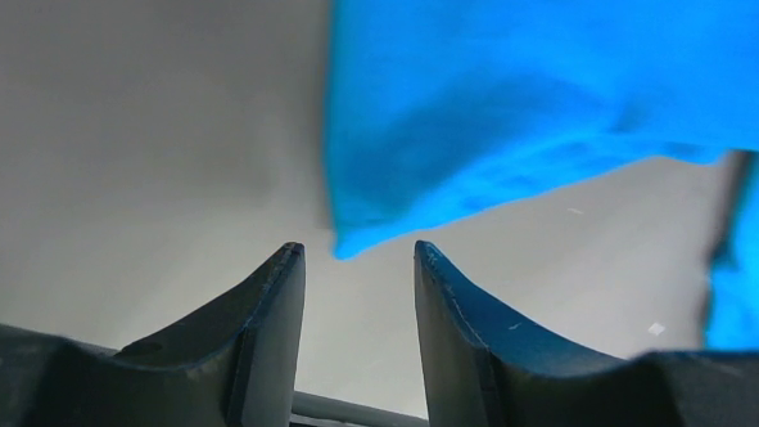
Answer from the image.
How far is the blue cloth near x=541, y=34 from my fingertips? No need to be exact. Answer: Approximately 83 millimetres.
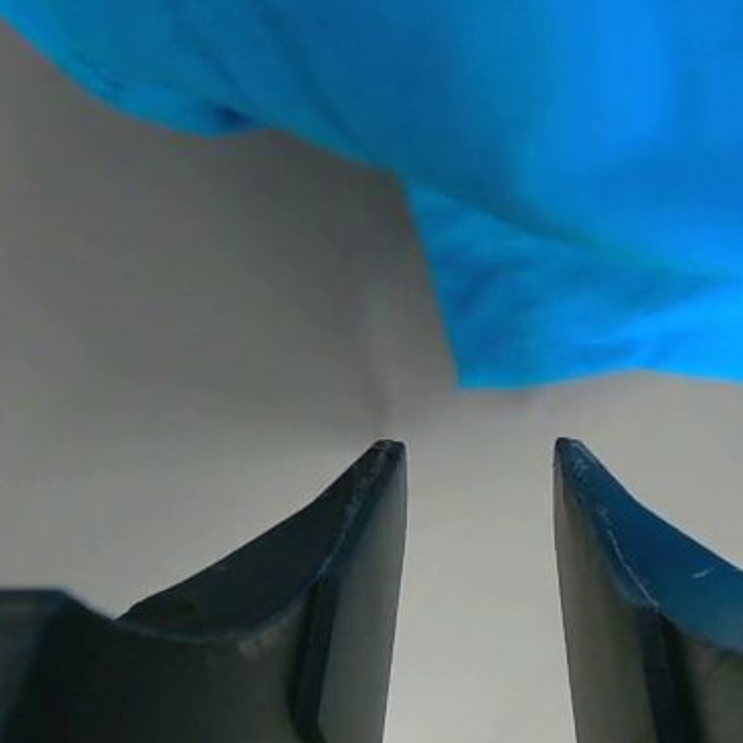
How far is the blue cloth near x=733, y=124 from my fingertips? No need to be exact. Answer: Approximately 74 millimetres.
